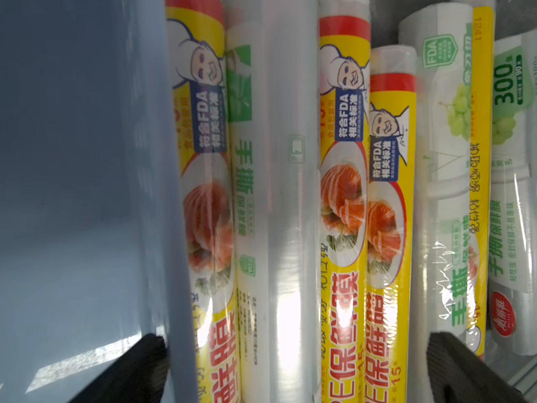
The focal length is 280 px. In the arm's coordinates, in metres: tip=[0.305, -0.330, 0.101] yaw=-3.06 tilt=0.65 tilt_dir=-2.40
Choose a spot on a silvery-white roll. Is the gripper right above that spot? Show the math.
Silvery-white roll: at (271, 13)
Where the gripper would land: (243, 297)
Offset right in the picture ≈ 0.012 m
Offset up in the picture ≈ 0.119 m
Picture right, in the arm's axes = (cos(yaw), sin(yaw)) = (cos(-3.06), sin(-3.06)) = (-0.997, -0.082)
Picture up, in the arm's axes = (-sin(yaw), cos(yaw)) = (0.082, -0.997)
Move = offset right * picture right + offset up * picture up = 0.012 * (-0.997, -0.082) + 0.119 * (0.082, -0.997) = (-0.002, -0.120) m
New position = tip + move = (0.305, -0.330) + (-0.002, -0.120) = (0.303, -0.450) m
Length of the move = sqrt((-0.002)^2 + (-0.120)^2) = 0.120 m
Lined up (within 0.02 m)? 0.120 >= 0.02, so no
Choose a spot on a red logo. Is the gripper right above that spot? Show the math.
Red logo: at (502, 310)
Where the gripper would land: (243, 297)
Offset right in the picture ≈ 0.299 m
Offset up in the picture ≈ -0.090 m
Picture right, in the arm's axes = (cos(yaw), sin(yaw)) = (cos(-3.06), sin(-3.06)) = (-0.997, -0.082)
Picture up, in the arm's axes = (-sin(yaw), cos(yaw)) = (0.082, -0.997)
Move = offset right * picture right + offset up * picture up = 0.299 * (-0.997, -0.082) + (-0.090) * (0.082, -0.997) = (-0.305, 0.065) m
New position = tip + move = (0.305, -0.330) + (-0.305, 0.065) = (0.000, -0.265) m
Length of the move = sqrt((-0.305)^2 + 0.065^2) = 0.312 m
Lined up (within 0.02 m)? 0.312 >= 0.02, so no
